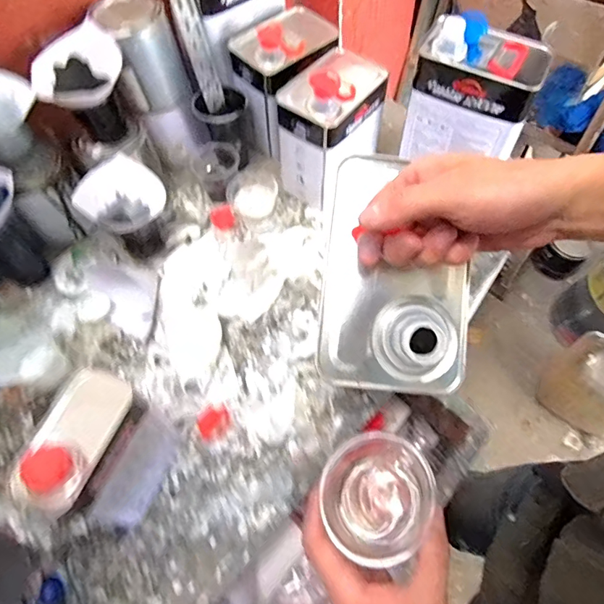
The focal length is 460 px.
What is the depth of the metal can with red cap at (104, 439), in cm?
46.4
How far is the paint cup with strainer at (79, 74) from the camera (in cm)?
64.4
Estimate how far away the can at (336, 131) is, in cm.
73.4
